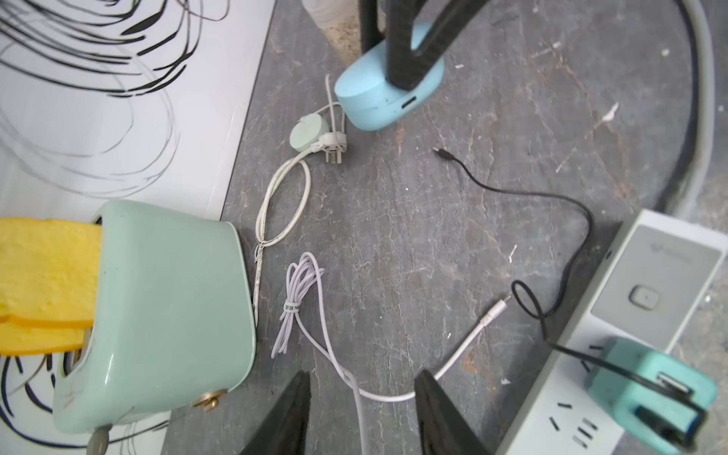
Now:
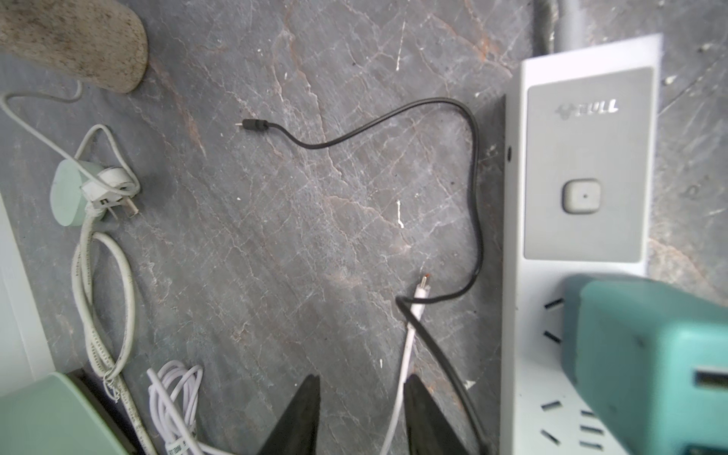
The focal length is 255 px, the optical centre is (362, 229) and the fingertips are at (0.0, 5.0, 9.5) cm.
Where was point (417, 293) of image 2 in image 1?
[496, 305]
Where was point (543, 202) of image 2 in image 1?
[617, 288]
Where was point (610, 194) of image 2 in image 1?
[663, 305]
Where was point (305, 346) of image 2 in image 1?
[401, 297]
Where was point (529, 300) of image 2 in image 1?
[581, 337]
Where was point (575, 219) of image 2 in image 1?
[634, 307]
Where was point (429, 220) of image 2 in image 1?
[531, 267]
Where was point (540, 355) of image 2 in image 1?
[572, 373]
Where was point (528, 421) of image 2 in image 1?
[544, 407]
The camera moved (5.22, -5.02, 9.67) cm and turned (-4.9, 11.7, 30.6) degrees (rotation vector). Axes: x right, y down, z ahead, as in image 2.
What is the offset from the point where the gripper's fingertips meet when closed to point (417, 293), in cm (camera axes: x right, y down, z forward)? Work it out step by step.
Match in image 1: (496, 305)
Lens distortion: small
With the camera's turn undone = (496, 305) rotated by (4.9, -11.7, -30.6) degrees = (448, 219)
Parallax in y = 219 - 293 = -74 px
Pixels from centre = 219 - 229 = -10 px
Depth = (focal length * move down - pixels from centre * move ahead) / parallax = (255 * (-5.02) - (-10) * 9.67) / (-74) = (-1280.1 - (-96.7)) / (-74) = -1183.4 / (-74) = 16.0 cm
Right of the camera: about 3.4 cm
Down from the camera: about 3.7 cm
Offset = (right, down, depth) - fingertips = (3.4, 3.7, 16.0) - (0.0, 5.0, 9.5) = (3.4, -1.3, 6.5) cm
Between the fingers? no
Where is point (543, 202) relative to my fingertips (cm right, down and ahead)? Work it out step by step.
Match in image 1: (617, 288)
Lens distortion: small, but non-square pixels can throw off triangulation
Estimated depth: about 10.3 cm
Right of the camera = (x - centre x) * depth / focal length = (543 - 362) * 10.3 / 255 = 7.3 cm
Down from the camera = (y - centre y) * depth / focal length = (202 - 229) * 10.3 / 255 = -1.1 cm
Offset = (right, down, depth) - fingertips = (7.3, -1.1, 10.3) - (0.0, 5.0, 9.5) = (7.3, -6.1, 0.8) cm
Between the fingers? no
